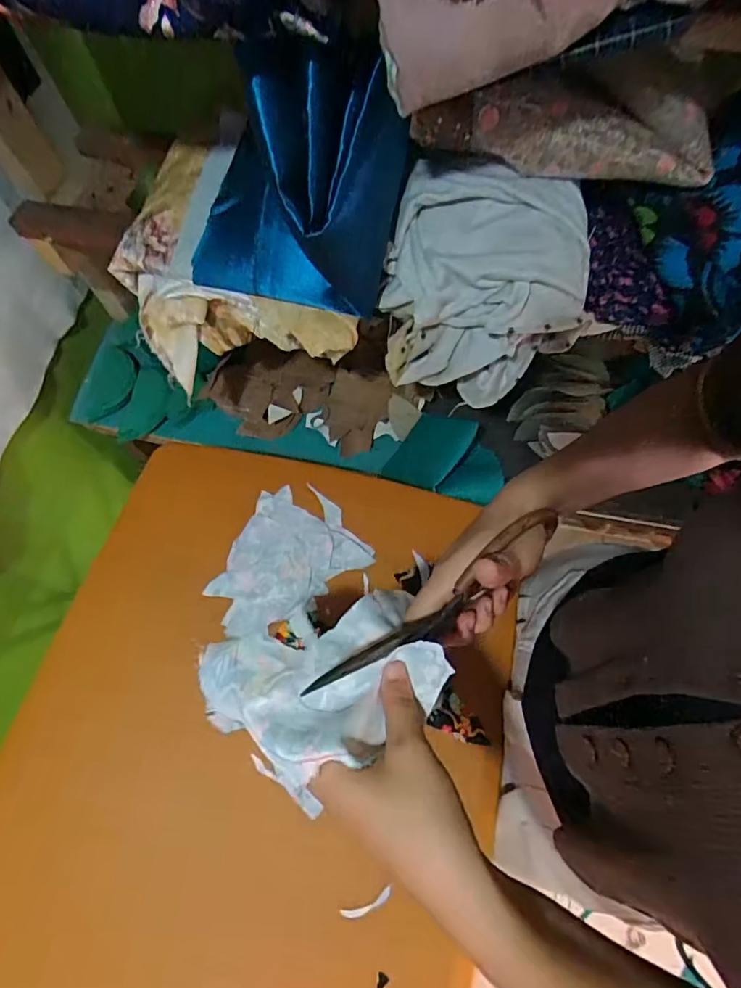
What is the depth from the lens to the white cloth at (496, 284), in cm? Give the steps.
Edges: (483, 164), (483, 408)
Actual size across the view ≈ 23.7 cm
Size in pixels = 408 − 164 = 244 px
Focal length ≈ 510 px
Distance from the camera = focal length × actual size ÷ size in pixels = 510 × 23.7 ÷ 244 = 49.5 cm
